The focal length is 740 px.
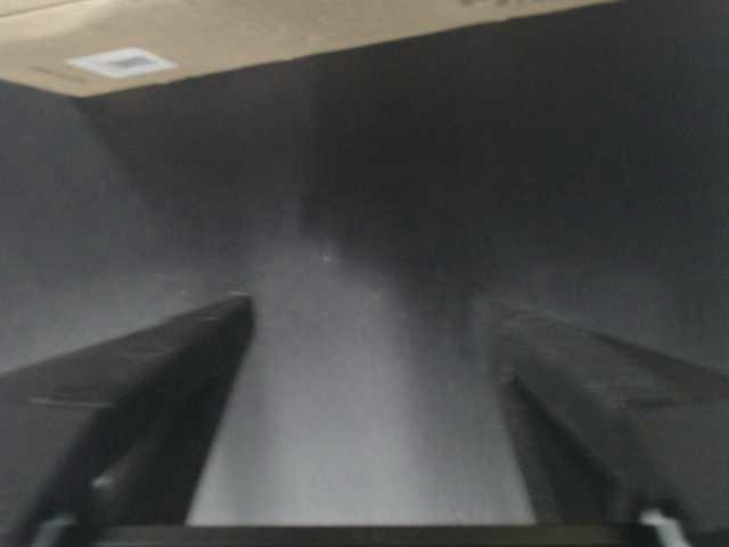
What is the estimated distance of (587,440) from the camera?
98mm

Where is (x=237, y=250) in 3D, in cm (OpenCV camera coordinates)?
(-3.6, -1.0, 21.7)

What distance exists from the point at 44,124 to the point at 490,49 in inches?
5.18

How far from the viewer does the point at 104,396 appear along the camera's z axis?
3.65 inches

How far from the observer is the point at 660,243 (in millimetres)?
201

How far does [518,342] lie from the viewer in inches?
4.98

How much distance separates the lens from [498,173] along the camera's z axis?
205mm

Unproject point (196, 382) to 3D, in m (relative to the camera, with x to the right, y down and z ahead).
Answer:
(-0.028, 0.017, 0.125)

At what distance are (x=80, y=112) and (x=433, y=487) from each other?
15.2cm

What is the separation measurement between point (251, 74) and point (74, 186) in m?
0.06

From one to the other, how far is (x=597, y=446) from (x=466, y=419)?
0.397 feet

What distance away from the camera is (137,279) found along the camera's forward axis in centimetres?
22.2

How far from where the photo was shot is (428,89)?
0.20 metres

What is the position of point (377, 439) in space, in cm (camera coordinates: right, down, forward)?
(0.5, 4.6, 21.8)

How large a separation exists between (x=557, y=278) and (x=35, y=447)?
156 millimetres

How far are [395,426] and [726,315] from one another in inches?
3.79

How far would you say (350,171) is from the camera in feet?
0.69

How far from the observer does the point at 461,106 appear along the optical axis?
8.03 inches
